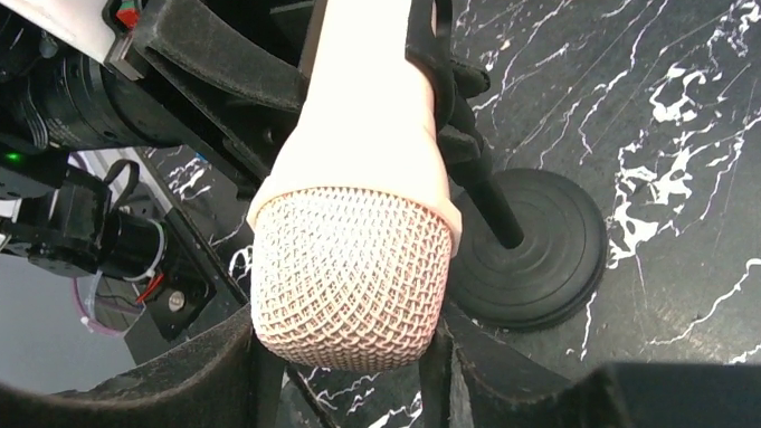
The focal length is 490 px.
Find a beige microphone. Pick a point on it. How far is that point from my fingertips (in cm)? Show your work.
Where the fingertips would meet: at (351, 296), depth ≈ 14.9 cm
Beige microphone: at (354, 219), depth ≈ 9.7 cm
Forward = object depth − fingertip depth = 9.7 − 14.9 = -5.2 cm
Right of the fingertips ≈ 0.3 cm
Down from the fingertips ≈ -2.1 cm
Distance = √(forward² + right² + down²) = √((-5.2)² + 0.3² + (-2.1)²) = 5.6 cm
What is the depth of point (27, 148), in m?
0.236
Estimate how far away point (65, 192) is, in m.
0.387
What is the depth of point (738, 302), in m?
0.268
